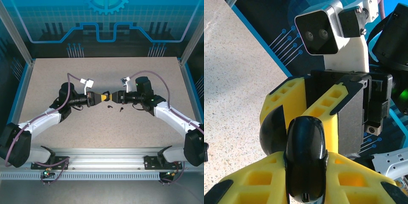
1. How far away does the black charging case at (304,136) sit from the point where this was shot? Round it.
Around 8 centimeters.
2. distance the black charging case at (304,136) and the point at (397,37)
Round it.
~16 centimeters
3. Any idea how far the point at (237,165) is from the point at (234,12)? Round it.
It's about 64 centimeters.
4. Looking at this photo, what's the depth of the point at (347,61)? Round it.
17 centimeters or so.
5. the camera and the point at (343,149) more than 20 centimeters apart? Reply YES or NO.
NO
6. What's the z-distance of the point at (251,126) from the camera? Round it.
Estimated at 39 centimeters.
